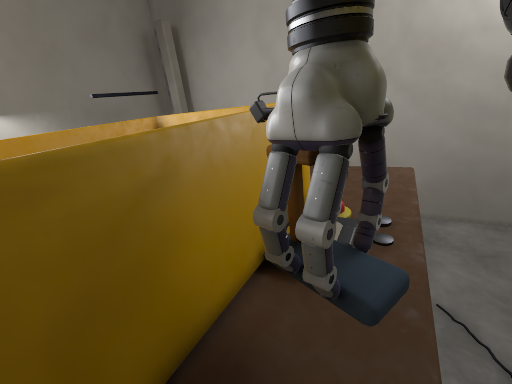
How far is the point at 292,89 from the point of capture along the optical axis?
8.69 inches

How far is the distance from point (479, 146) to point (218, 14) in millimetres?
2486

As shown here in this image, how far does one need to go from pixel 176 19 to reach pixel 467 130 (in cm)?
286.1

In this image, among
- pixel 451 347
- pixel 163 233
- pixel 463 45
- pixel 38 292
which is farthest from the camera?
pixel 463 45

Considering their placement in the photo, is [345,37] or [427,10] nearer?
[345,37]

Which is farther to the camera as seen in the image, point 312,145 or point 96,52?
point 96,52

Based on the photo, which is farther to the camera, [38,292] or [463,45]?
[463,45]

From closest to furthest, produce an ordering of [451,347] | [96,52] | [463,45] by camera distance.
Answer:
[451,347], [463,45], [96,52]

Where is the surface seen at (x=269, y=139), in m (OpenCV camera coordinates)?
(0.014, -0.056, 0.263)

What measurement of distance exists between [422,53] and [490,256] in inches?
57.75

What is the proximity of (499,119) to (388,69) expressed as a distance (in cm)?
82.0

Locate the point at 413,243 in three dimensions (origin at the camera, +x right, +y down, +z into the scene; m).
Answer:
(0.359, 0.117, 0.564)

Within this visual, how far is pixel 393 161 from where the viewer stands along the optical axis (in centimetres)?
211.9

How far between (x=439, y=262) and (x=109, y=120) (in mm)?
3005

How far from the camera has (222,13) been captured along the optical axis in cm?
235.2

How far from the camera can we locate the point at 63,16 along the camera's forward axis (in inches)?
80.67

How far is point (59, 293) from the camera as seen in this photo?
22.1 cm

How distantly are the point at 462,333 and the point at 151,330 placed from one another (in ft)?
4.88

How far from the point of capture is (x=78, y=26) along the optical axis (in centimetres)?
214.8

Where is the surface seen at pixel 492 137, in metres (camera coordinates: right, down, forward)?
(1.683, -0.388, 1.762)

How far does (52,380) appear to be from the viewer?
222 mm

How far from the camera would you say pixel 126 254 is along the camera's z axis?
0.27 meters

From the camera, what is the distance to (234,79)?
2541 millimetres
